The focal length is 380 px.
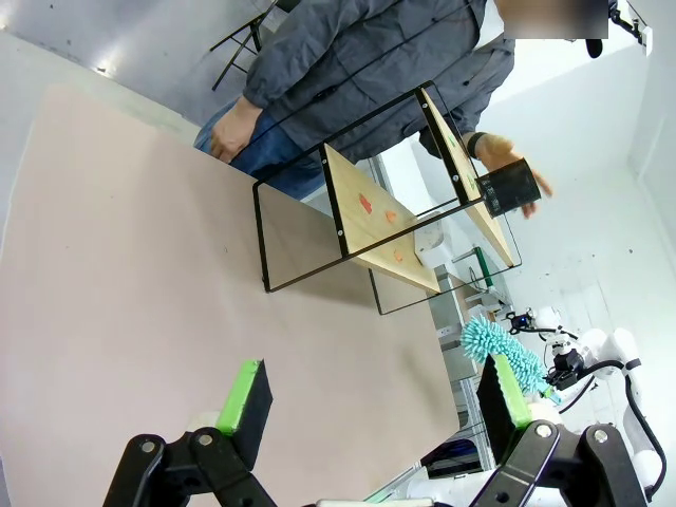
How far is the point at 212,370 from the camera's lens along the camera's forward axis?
17.89 inches

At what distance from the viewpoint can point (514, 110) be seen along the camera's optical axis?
88.87 inches

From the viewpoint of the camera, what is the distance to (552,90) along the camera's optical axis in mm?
2074

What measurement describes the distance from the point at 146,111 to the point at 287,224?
162.0 cm

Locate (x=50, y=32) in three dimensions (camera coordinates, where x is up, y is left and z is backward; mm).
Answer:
(1198, 1518, -1333)

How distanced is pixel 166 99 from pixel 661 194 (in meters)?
3.871

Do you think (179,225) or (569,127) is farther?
(569,127)

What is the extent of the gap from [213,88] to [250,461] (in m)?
2.829

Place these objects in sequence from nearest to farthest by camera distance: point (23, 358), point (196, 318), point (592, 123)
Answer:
point (23, 358) → point (196, 318) → point (592, 123)

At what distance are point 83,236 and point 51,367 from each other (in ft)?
0.502

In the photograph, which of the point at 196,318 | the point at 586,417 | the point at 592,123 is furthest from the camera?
the point at 586,417

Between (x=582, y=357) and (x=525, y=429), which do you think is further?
(x=582, y=357)

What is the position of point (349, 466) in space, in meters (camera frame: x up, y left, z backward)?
(-0.357, -0.020, -0.595)

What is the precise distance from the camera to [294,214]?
0.767 meters

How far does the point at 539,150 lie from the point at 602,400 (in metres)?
2.204

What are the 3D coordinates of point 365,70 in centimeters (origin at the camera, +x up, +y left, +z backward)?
(36.1, -5.4, -67.1)

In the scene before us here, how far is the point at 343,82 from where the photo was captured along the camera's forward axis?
69.2 cm

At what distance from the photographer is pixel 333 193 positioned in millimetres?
561

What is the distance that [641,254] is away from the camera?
268.6cm

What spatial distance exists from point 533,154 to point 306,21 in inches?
107.61

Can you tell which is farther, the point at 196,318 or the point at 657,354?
the point at 657,354

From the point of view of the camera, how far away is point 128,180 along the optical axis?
443 millimetres

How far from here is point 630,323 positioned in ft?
8.649
